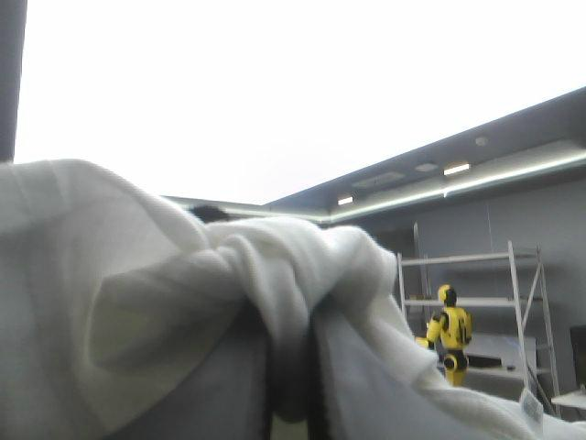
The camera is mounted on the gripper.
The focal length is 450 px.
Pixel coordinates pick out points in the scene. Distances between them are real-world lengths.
So how far is point (244, 410) from point (565, 221)? roughly 452 centimeters
From where the camera sits, does point (244, 410) lie nearer than point (519, 258)? Yes or no? Yes
Please compare point (559, 224) and point (208, 381) and say which is nearer to the camera. Point (208, 381) is nearer.
Need depth of point (450, 340) from the camera. I'd say 370 centimeters.
Report the depth value at point (569, 235). The depth is 388 centimeters.
What's the depth to point (565, 221)? Close to 392 centimeters.
